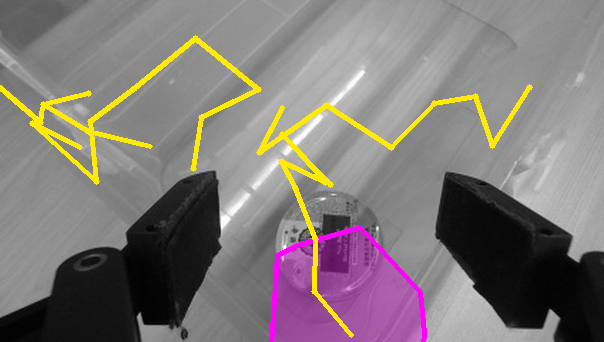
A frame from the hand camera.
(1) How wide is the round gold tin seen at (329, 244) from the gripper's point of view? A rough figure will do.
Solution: About 7 centimeters across.
